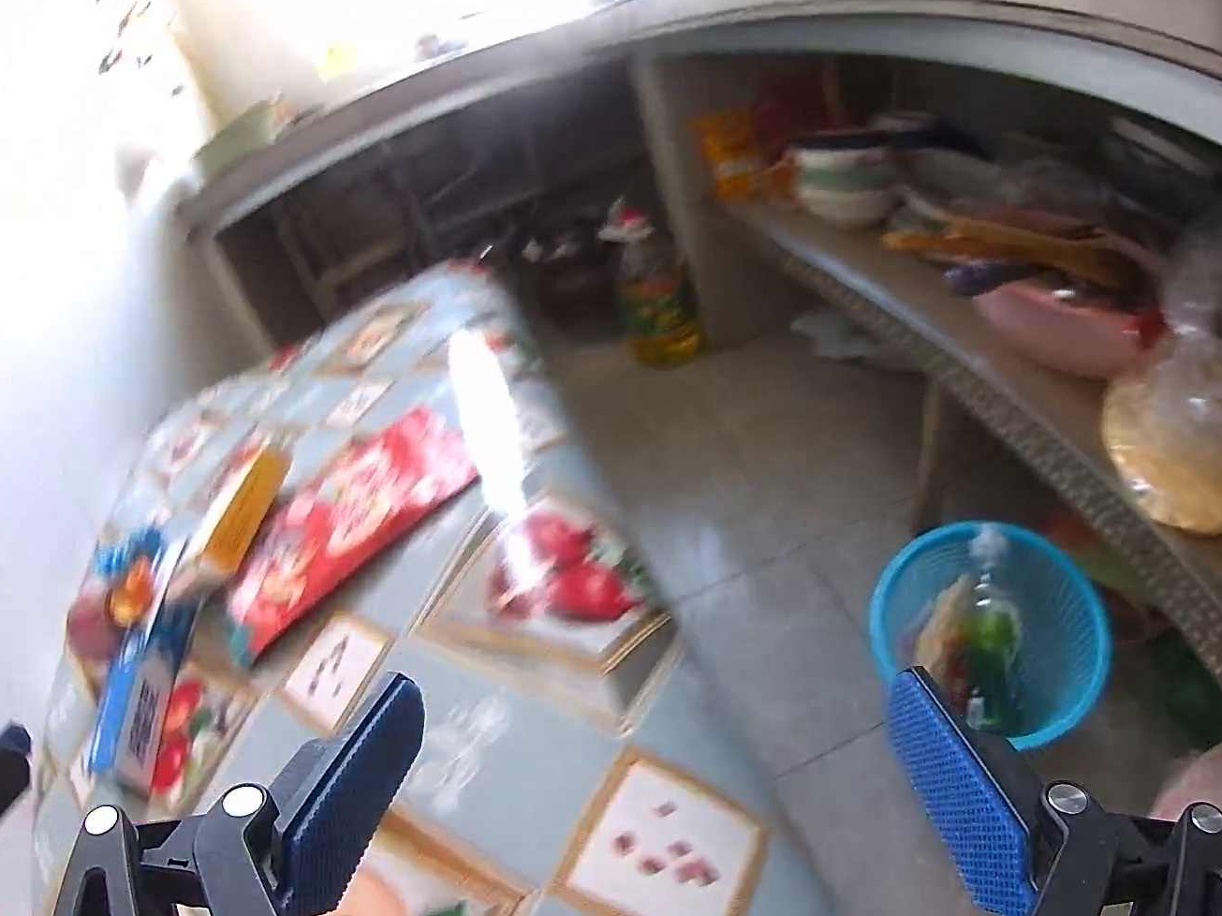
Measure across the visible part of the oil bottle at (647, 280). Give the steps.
Actual size ~ 14.7 cm
Endpoints: (616, 290), (686, 270)
Size in the image = sqrt((686 - 616)**2 + (290 - 270)**2) = 73 px
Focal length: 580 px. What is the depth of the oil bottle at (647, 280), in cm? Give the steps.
Depth = focal length * actual size / size in the image = 580 * 14.7 / 73 = 116.8 cm
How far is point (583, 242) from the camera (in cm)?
116.7
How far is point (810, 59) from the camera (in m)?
0.786
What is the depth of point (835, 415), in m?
1.011
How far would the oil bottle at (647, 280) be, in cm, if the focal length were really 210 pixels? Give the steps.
Depth = focal length * actual size / size in the image = 210 * 14.7 / 73 = 42.3 cm
